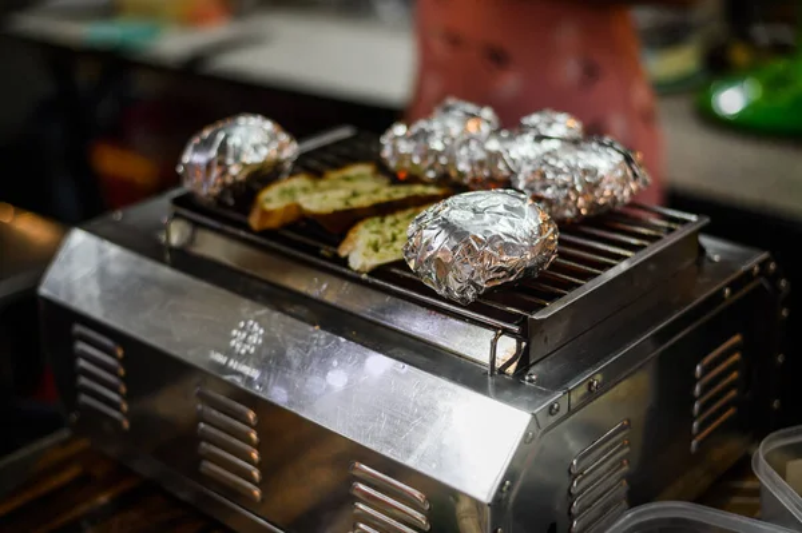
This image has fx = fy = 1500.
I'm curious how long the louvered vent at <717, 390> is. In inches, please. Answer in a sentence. The estimated length of the louvered vent at <717, 390> is 3 in.
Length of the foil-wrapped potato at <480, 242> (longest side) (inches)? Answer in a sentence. Measured along its longest side, the foil-wrapped potato at <480, 242> is about 4 in.
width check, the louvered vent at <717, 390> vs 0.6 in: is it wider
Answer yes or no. yes
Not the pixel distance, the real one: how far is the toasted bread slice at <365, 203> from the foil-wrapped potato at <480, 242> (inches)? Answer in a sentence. distance from the toasted bread slice at <365, 203> to the foil-wrapped potato at <480, 242> is roughly 6 in
